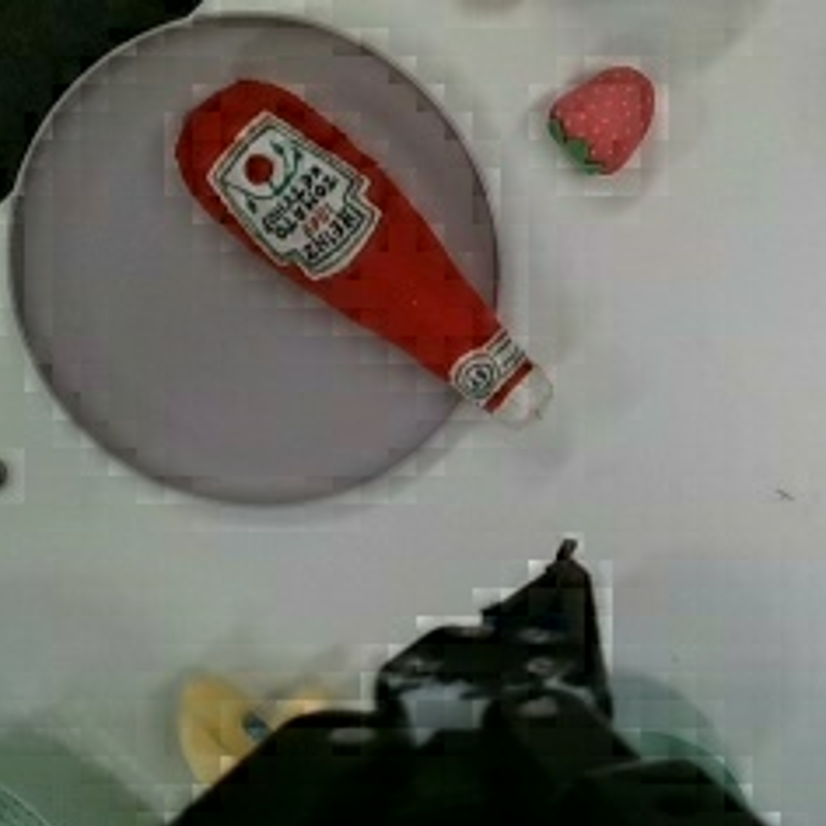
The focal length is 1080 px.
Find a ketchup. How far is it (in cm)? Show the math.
Position in the image: (285, 180)
Opposite edges: (198, 112), (551, 394)
Apparent span = √((551 - 198)² + (394 - 112)²) = 452 px
Real span ≈ 21.1 cm
Depth = focal length · real span / apparent span = 1080 · 21.1 / 452 = 50.4 cm
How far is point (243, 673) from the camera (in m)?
0.550
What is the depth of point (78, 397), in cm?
52.4
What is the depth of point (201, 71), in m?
0.497
